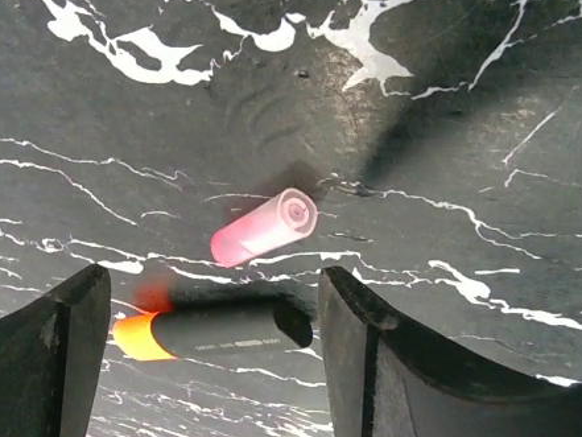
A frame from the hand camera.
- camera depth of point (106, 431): 63 cm
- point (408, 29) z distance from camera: 11 cm
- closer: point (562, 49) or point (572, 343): point (562, 49)
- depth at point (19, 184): 21 cm
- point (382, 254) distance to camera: 17 cm
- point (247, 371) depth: 29 cm
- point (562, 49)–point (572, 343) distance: 10 cm
